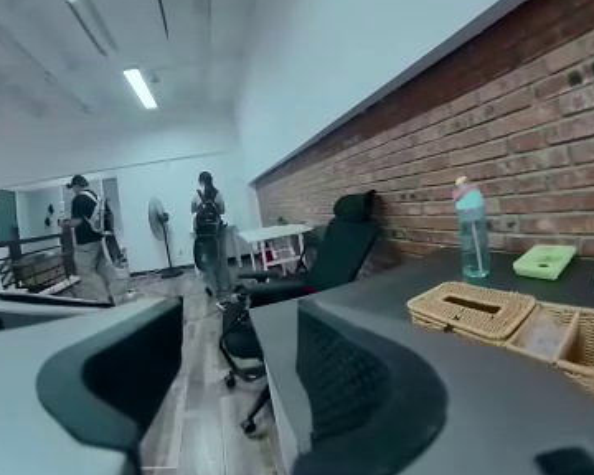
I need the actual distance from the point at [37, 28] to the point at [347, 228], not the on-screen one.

about 376 centimeters

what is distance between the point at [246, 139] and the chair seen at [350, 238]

about 310 centimeters

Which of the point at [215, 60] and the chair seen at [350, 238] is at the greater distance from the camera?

the point at [215, 60]

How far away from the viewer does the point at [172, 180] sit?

about 419 centimeters

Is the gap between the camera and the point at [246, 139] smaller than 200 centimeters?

no

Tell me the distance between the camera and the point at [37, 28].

about 117 centimeters

